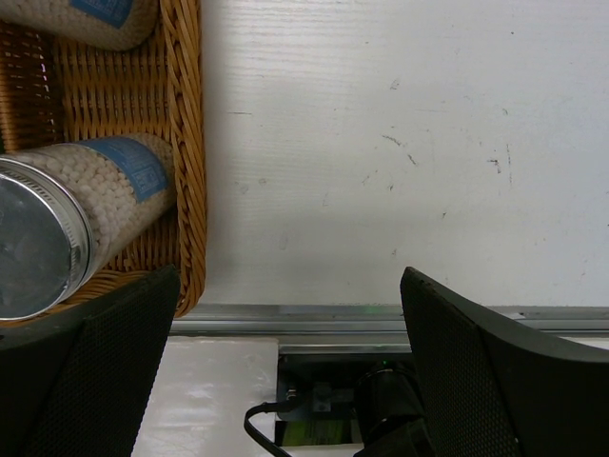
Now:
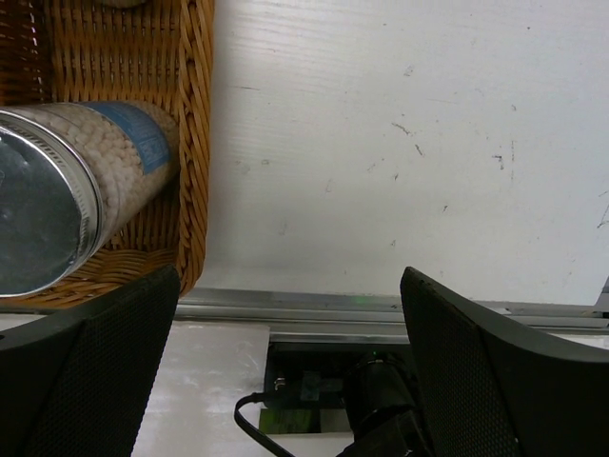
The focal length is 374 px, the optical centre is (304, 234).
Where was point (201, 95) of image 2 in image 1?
[190, 126]
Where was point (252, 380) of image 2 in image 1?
[265, 392]
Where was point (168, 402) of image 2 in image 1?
[185, 415]
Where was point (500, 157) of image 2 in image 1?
[495, 161]
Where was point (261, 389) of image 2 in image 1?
[273, 401]
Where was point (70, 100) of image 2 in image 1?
[80, 137]
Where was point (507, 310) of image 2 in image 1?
[521, 315]
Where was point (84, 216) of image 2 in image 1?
[73, 245]
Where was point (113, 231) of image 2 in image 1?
[110, 256]
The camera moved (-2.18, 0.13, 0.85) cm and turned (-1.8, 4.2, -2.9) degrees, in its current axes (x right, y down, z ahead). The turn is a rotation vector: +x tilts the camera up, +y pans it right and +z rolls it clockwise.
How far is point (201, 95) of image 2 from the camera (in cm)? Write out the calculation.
Match in image 1: (190, 126)
Lens distortion: small
Without the rotation = (190, 126) rotated by (1.8, -4.2, 2.9) degrees = (164, 104)
Shift in x = 164 − 201 = -37 px
Pixels from centre = 164 − 304 = -140 px
Depth = (focal length × move right − pixels from centre × move ahead) / shift = (374 × (-2.18) − (-140) × 0.85) / (-37) = (-815.32 − (-119)) / (-37) = -696.32 / (-37) = 18.8 cm
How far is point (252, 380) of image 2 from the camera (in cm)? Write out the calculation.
Match in image 1: (265, 392)
Lens distortion: small
Without the rotation = (265, 392) rotated by (1.8, -4.2, 2.9) degrees = (230, 377)
Shift in x = 230 − 252 = -22 px
Pixels from centre = 230 − 304 = -74 px
Depth = (focal length × move right − pixels from centre × move ahead) / shift = (374 × (-2.18) − (-74) × 0.85) / (-22) = (-815.32 − (-62.9)) / (-22) = -752.42 / (-22) = 34.2 cm
